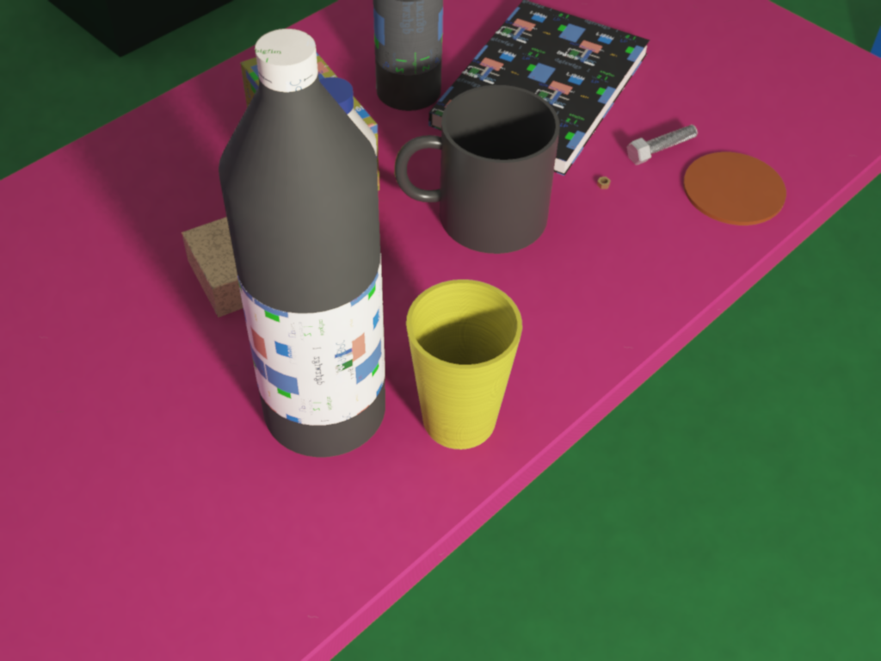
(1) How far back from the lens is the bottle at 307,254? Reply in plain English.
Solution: That's 61.1 cm.
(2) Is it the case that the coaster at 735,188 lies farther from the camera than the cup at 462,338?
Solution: Yes.
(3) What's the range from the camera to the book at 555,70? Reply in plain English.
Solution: I'd say 102.0 cm.
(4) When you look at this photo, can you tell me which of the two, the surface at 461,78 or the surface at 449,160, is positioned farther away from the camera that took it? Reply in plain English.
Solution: The surface at 461,78, I'd say.
